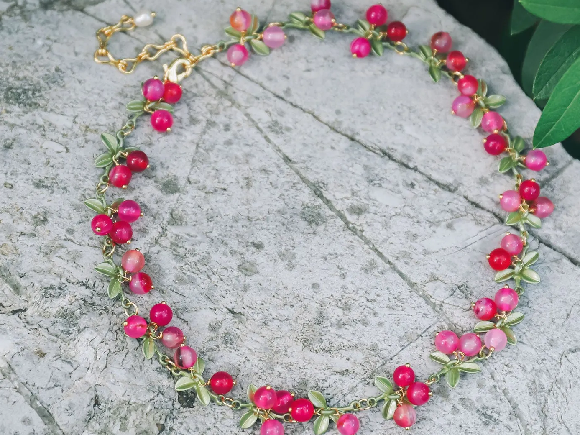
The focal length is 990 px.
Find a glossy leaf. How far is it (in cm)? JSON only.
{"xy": [578, 90], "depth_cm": 31.0}
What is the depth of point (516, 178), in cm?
36.3
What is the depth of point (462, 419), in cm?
33.3
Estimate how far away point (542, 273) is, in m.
0.354
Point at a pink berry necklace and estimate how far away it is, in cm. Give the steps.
Location: (161, 313)
Edge pixels: (104, 145), (519, 296)
Size in the image = sqrt((519 - 104)**2 + (296 - 145)**2) = 442 px
Real size ~ 15.5 cm
Distance from the camera = focal length * real size / size in the image = 990 * 15.5 / 442 = 34.7 cm
